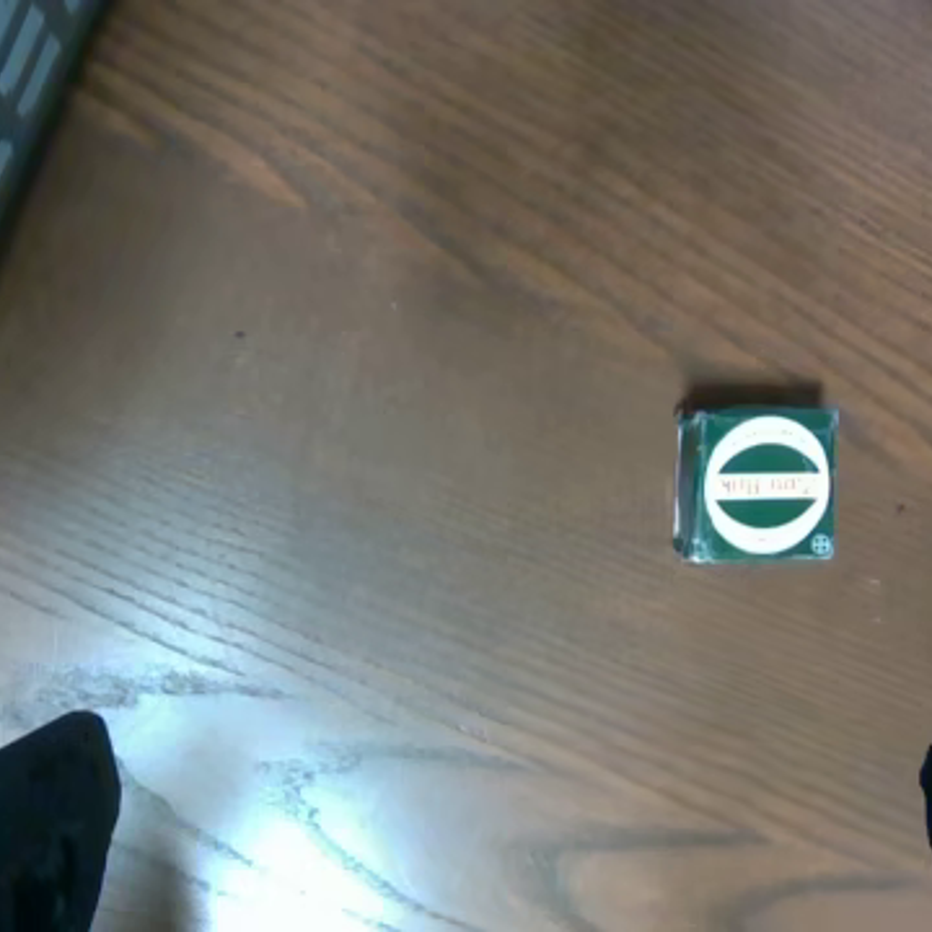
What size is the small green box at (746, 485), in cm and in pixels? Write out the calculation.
Physical span ≈ 6.7 cm
Endpoints: (677, 484), (835, 487)
Span in the image = √((835 − 677)² + (487 − 484)²) = 158 px
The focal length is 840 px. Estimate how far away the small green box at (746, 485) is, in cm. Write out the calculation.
Distance from the camera = focal length × physical span / span in the image = 840 × 6.7 / 158 = 35.6 cm
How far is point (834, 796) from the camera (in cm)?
38.7
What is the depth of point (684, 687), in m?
0.371
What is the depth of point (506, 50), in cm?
34.0
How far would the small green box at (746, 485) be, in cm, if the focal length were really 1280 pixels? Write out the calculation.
Distance from the camera = focal length × physical span / span in the image = 1280 × 6.7 / 158 = 54.3 cm
